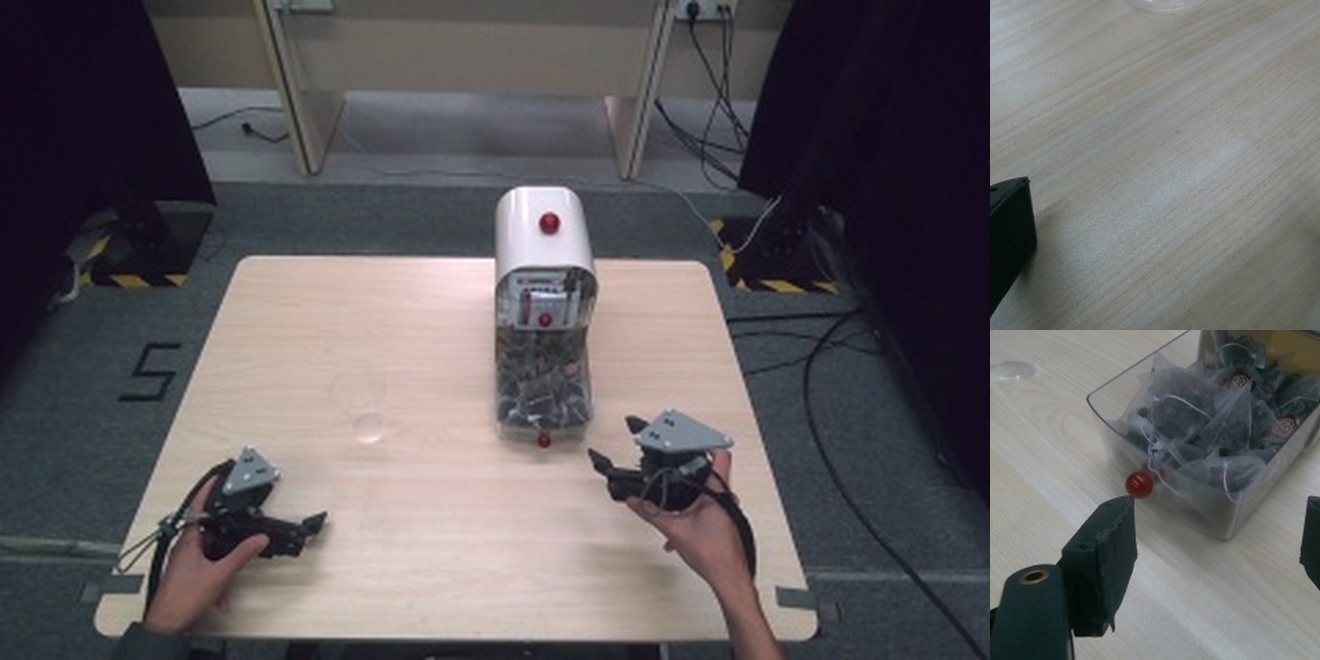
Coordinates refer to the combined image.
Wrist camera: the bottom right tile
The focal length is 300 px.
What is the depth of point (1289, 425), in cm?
22.0
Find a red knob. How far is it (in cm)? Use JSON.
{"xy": [1137, 484], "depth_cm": 18.3}
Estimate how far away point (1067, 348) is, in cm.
35.7
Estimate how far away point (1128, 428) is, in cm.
21.2
